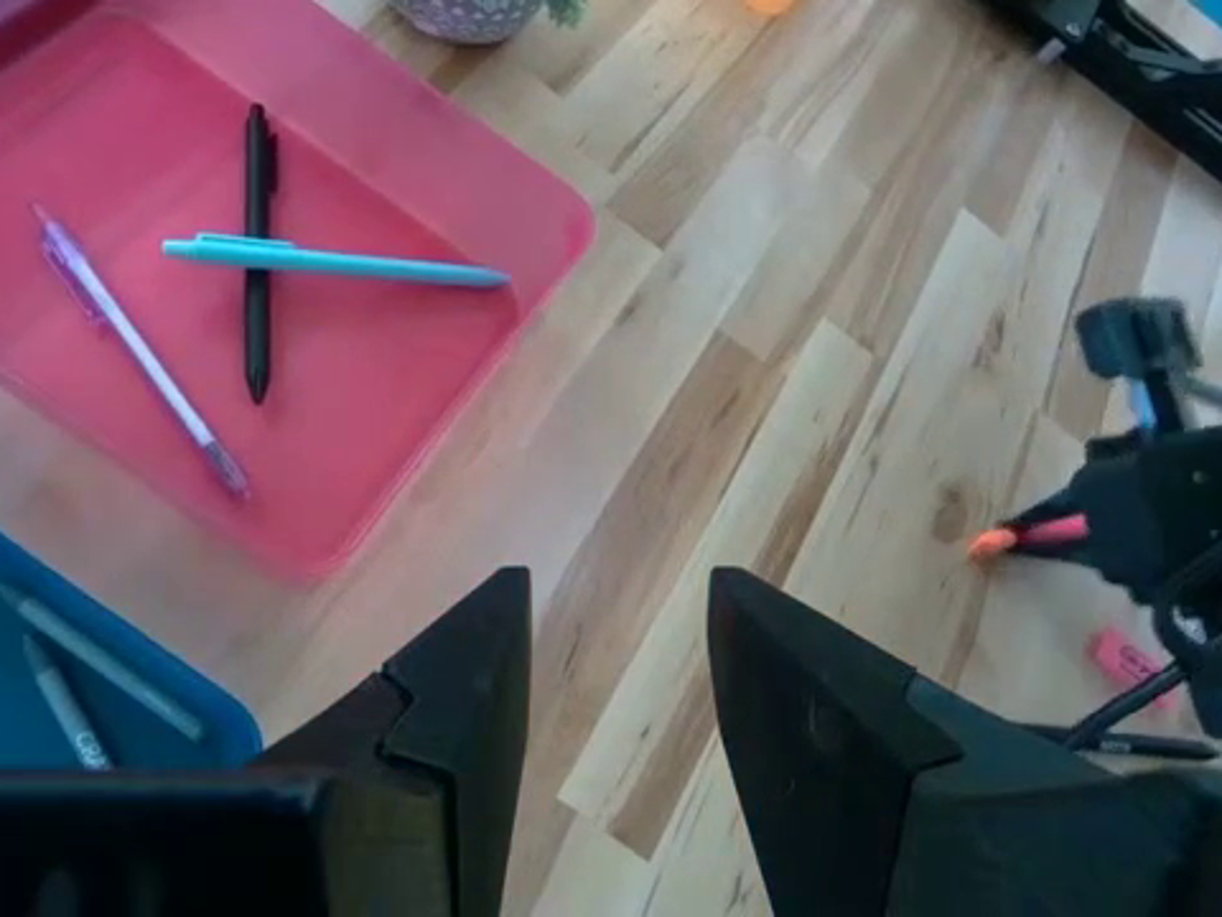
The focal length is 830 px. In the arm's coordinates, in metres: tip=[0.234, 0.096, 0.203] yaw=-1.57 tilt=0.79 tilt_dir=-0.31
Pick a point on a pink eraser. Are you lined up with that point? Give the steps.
Pink eraser: pixel (1121, 658)
Spot straight below the gripper: (412, 738)
Error right in the picture ≈ 0.359 m
Error up in the picture ≈ 0.044 m
Picture right, in the arm's axes = (cos(yaw), sin(yaw)) = (cos(-1.57), sin(-1.57)) = (0.001, -1.000)
Picture up, in the arm's axes = (-sin(yaw), cos(yaw)) = (1.000, 0.001)
Move = error right · picture right + error up · picture up = 0.359 · (0.001, -1.000) + 0.044 · (1.000, 0.001) = (0.044, -0.359) m
New position = tip + move = (0.234, 0.096) + (0.044, -0.359) = (0.278, -0.263) m
Length of the move = √(0.044² + (-0.359)²) = 0.362 m
Lined up (within 0.02 m)? 0.362 ≥ 0.02, so no
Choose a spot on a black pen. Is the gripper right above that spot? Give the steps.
Black pen: pixel (260, 138)
Spot straight below the gripper: (412, 738)
Error right in the picture ≈ -0.085 m
Error up in the picture ≈ 0.250 m
Picture right, in the arm's axes = (cos(yaw), sin(yaw)) = (cos(-1.57), sin(-1.57)) = (0.001, -1.000)
Picture up, in the arm's axes = (-sin(yaw), cos(yaw)) = (1.000, 0.001)
Move = error right · picture right + error up · picture up = -0.085 · (0.001, -1.000) + 0.250 · (1.000, 0.001) = (0.250, 0.085) m
New position = tip + move = (0.234, 0.096) + (0.250, 0.085) = (0.484, 0.181) m
Length of the move = √(0.250² + 0.085²) = 0.264 m
Lined up (within 0.02 m)? 0.264 ≥ 0.02, so no
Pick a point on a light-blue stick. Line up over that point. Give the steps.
Light-blue stick: pixel (222, 250)
Spot straight below the gripper: (412, 738)
Error right in the picture ≈ -0.091 m
Error up in the picture ≈ 0.182 m
Picture right, in the arm's axes = (cos(yaw), sin(yaw)) = (cos(-1.57), sin(-1.57)) = (0.001, -1.000)
Picture up, in the arm's axes = (-sin(yaw), cos(yaw)) = (1.000, 0.001)
Move = error right · picture right + error up · picture up = -0.091 · (0.001, -1.000) + 0.182 · (1.000, 0.001) = (0.182, 0.091) m
New position = tip + move = (0.234, 0.096) + (0.182, 0.091) = (0.416, 0.187) m
Length of the move = √(0.182² + 0.091²) = 0.203 m
Lined up before the move (within 0.02 m)? 0.203 ≥ 0.02, so no
